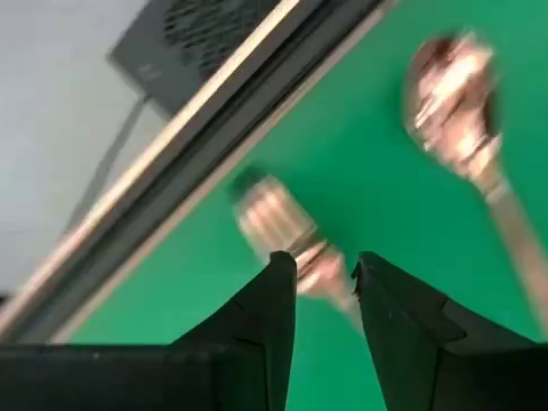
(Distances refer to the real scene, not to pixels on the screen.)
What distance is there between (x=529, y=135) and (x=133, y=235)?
180 millimetres

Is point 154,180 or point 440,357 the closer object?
point 440,357

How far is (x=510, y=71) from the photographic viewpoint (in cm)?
14.4

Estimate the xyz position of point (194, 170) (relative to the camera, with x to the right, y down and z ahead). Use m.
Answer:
(-0.035, -0.015, 0.167)

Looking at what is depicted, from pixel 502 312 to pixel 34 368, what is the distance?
0.18 meters

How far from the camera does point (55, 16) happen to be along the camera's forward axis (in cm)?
50.0

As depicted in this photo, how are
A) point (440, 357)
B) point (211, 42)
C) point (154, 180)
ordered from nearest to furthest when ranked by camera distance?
point (440, 357) → point (154, 180) → point (211, 42)

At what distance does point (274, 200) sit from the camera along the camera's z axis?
16.3 cm

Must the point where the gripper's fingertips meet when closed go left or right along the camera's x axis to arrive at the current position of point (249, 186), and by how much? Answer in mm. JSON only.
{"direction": "left", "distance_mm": 27}

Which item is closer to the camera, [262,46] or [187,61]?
[262,46]

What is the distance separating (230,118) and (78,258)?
102 mm

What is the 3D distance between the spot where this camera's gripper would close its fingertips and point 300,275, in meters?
0.04

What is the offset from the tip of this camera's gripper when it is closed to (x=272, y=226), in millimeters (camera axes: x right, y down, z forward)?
(-16, -11, 51)

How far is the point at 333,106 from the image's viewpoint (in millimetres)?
160

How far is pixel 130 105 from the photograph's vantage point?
19.57 inches

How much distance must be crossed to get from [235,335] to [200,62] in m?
0.44

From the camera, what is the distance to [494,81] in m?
0.14

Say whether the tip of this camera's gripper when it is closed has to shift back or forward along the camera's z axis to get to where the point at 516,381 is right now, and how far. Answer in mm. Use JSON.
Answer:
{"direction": "back", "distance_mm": 67}

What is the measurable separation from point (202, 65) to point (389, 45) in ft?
1.12

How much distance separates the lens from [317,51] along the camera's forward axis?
5.88 inches

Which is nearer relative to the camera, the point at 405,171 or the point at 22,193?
the point at 405,171

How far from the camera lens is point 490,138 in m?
0.15

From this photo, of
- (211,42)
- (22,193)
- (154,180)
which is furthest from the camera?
(22,193)

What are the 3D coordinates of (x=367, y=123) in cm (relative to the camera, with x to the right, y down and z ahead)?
(4.0, -3.5, 15.8)

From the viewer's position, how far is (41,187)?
0.55 m

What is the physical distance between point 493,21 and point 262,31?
9.3 centimetres

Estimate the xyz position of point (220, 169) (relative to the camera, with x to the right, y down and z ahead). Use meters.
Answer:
(-0.024, -0.017, 0.173)
